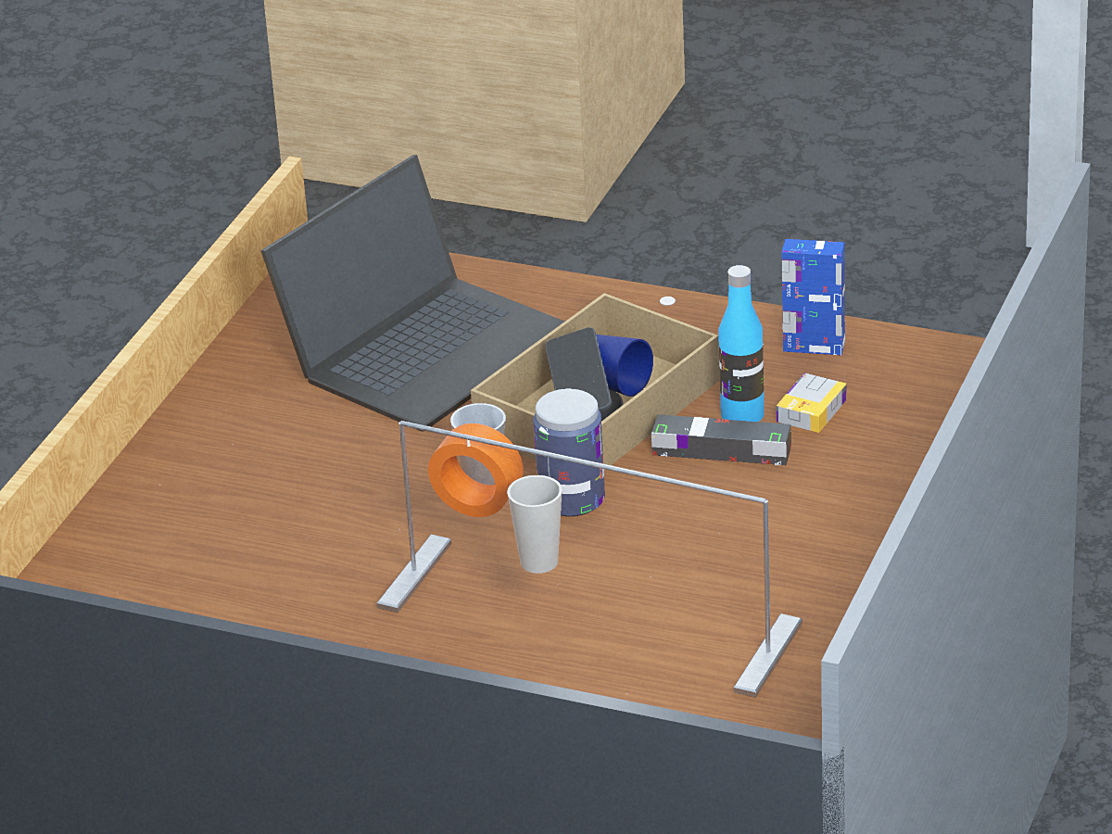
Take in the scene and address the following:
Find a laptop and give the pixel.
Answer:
(392, 304)

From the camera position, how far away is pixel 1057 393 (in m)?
4.892

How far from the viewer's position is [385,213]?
511.4cm

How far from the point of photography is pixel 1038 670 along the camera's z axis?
509.2cm

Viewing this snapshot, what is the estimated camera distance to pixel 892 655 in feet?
13.797

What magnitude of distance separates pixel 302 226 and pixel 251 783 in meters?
0.935

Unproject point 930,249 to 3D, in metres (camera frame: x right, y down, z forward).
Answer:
(0.693, -0.309, 6.587)

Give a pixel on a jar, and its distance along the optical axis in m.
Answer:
[574,436], 4.656 m

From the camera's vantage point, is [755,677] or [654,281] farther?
[654,281]

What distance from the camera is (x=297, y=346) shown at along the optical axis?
5007 millimetres

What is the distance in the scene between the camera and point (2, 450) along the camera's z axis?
6.185 meters

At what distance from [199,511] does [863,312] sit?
1959 mm

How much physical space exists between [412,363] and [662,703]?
842 mm

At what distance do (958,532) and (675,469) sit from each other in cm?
51.3

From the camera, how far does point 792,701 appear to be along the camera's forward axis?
438.7 cm

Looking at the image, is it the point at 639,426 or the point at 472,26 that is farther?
the point at 472,26

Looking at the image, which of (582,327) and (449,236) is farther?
(449,236)

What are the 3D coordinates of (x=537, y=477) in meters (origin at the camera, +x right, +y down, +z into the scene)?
(-0.023, 0.076, 4.451)

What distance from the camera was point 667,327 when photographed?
4.996m
